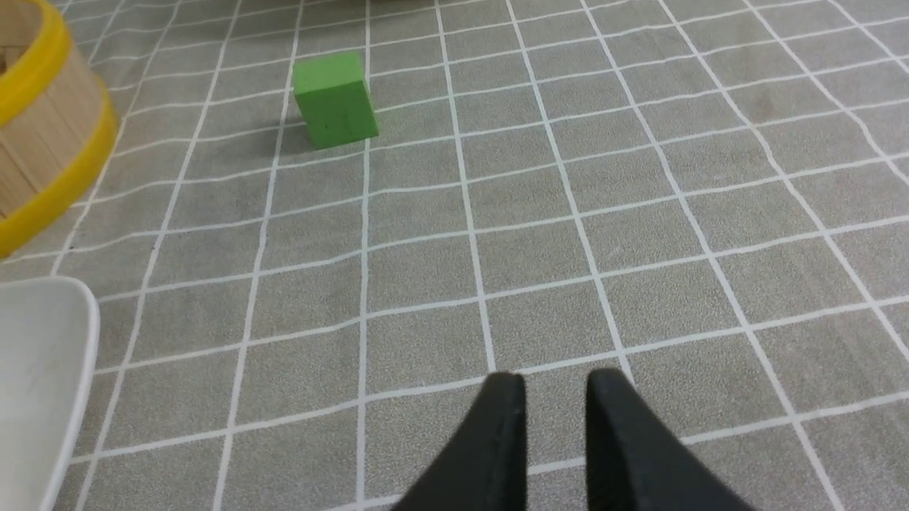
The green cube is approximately 1.5 inches in width.
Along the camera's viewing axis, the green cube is 15.1 inches out.
